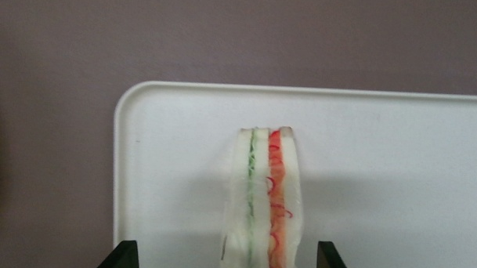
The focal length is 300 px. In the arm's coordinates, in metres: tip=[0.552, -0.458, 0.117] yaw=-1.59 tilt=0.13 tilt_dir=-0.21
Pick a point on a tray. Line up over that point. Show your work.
Tray: at (392, 159)
Going straight down, the gripper lands at: (233, 223)
Offset right in the image ≈ 0.143 m
Offset up in the image ≈ 0.036 m
Image right, in the arm's axes = (cos(yaw), sin(yaw)) = (cos(-1.59), sin(-1.59)) = (-0.019, -1.000)
Image up, in the arm's axes = (-sin(yaw), cos(yaw)) = (1.000, -0.019)
Move = offset right × image right + offset up × image up = 0.143 × (-0.019, -1.000) + 0.036 × (1.000, -0.019) = (0.033, -0.144) m
New position = tip + move = (0.552, -0.458) + (0.033, -0.144) = (0.585, -0.602) m
Distance to move = √(0.033² + (-0.144)²) = 0.148 m
Already lined up (within 0.02 m)? 0.148 ≥ 0.02, so no
